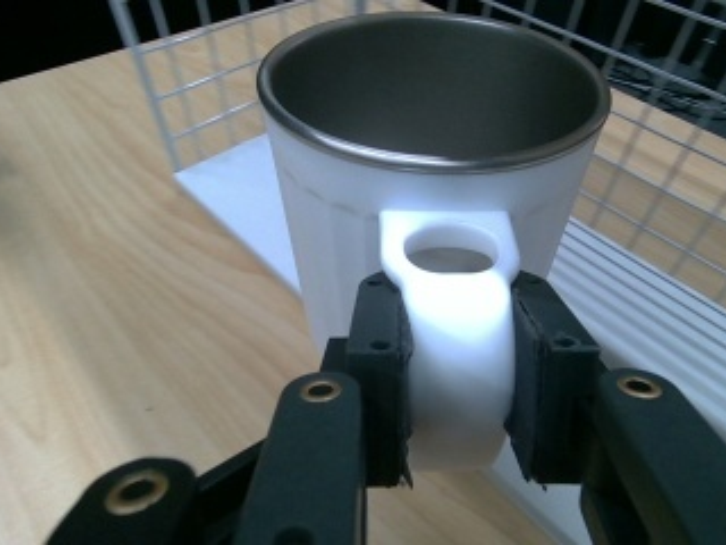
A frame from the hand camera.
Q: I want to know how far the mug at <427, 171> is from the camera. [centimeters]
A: Maybe 8.4 centimeters.
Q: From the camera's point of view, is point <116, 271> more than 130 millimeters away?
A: yep
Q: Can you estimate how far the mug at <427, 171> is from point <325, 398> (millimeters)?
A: Close to 42 millimeters.
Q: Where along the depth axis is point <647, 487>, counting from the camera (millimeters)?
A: Roughly 50 millimeters.
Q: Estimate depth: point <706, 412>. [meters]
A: The depth is 0.204 meters.
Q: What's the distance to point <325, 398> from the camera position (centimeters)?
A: Roughly 6.6 centimeters.
